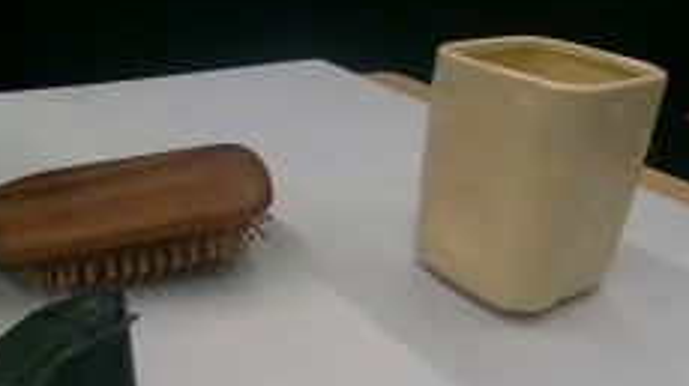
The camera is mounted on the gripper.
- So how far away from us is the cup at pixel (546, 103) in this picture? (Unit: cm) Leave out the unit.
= 25
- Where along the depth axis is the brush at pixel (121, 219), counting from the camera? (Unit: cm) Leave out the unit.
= 28
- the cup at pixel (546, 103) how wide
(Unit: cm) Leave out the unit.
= 10
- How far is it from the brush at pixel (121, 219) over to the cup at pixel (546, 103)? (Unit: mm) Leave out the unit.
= 181
